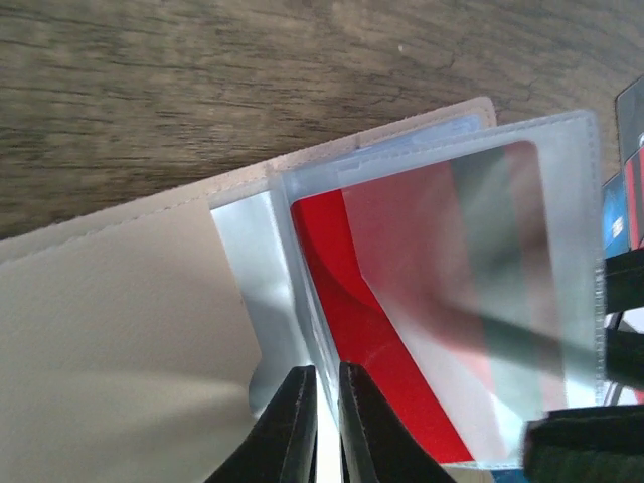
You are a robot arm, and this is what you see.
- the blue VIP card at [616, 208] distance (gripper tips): 19.1 centimeters
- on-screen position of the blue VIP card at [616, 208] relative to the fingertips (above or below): above
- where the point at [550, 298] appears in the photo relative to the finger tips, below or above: above
